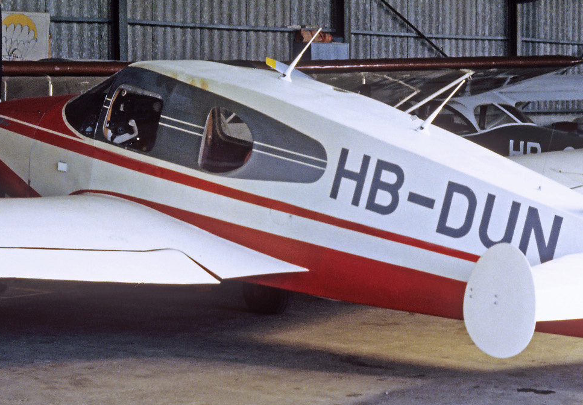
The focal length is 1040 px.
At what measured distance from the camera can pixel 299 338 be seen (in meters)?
7.58

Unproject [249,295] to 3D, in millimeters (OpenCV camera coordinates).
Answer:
(-337, 761, 8550)

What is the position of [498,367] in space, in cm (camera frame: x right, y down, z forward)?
(130, 104, 648)

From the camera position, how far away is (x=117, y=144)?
293 inches

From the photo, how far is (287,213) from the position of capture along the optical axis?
255 inches

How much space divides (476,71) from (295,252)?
574 cm

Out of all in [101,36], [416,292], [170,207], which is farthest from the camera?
[101,36]

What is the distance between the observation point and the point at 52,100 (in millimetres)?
8338

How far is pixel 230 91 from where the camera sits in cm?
690

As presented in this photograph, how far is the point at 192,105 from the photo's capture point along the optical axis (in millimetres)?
7061

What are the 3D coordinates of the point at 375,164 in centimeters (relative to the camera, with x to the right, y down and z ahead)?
(49, -22, 604)

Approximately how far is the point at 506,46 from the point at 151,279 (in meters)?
20.7

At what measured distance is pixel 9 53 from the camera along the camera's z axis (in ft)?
60.2

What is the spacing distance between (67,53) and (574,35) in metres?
14.0

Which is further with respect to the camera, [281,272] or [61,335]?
[61,335]

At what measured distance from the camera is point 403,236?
5.91m

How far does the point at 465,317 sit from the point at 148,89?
357 cm

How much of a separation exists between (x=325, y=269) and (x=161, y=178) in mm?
1456

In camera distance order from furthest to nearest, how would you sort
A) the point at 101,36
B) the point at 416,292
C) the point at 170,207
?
the point at 101,36 > the point at 170,207 > the point at 416,292

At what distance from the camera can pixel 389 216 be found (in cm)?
596

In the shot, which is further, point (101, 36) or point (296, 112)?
point (101, 36)

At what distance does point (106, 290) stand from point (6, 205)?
313cm
